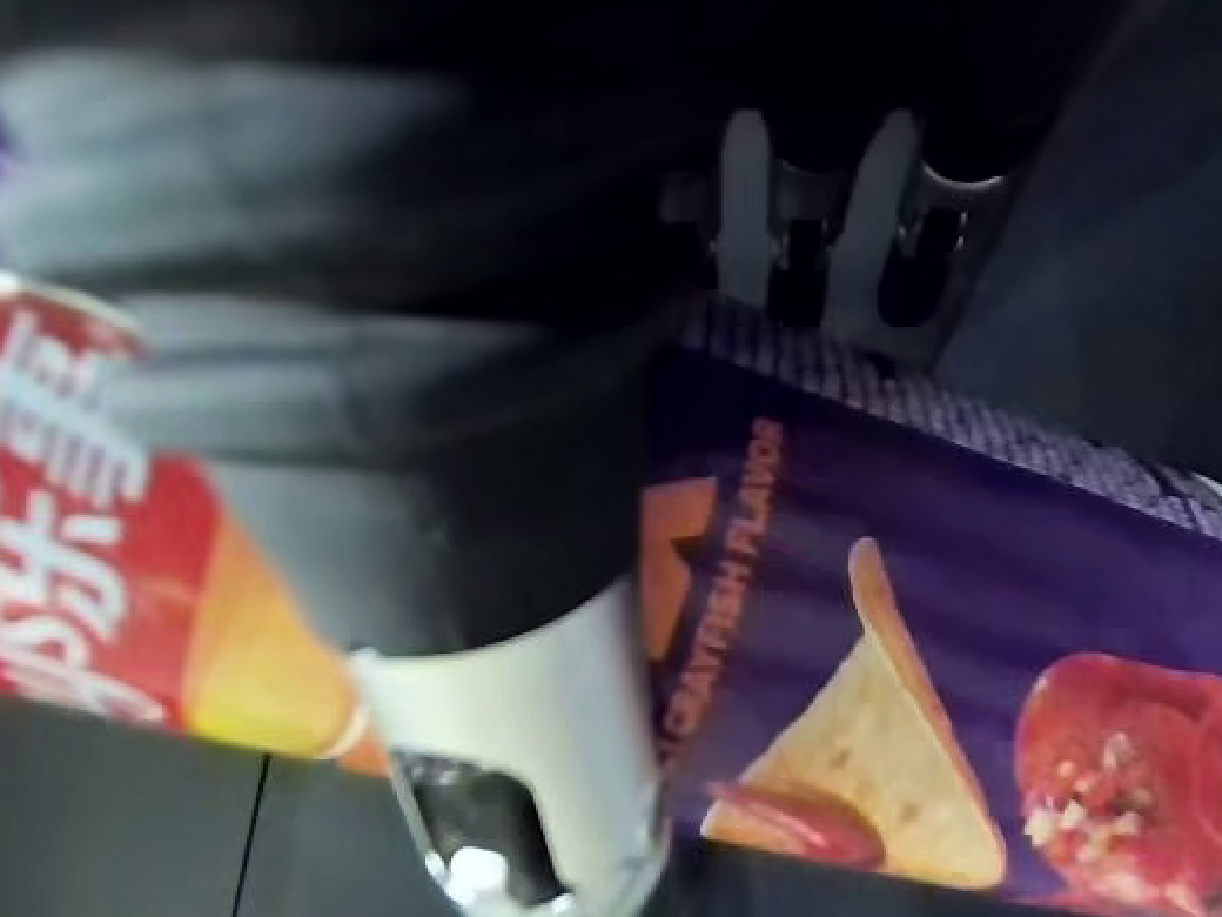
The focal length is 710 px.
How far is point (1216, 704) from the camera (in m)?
0.09
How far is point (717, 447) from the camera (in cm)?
7.7
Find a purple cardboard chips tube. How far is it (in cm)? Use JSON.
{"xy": [971, 650], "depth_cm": 8.6}
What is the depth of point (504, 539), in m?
0.06
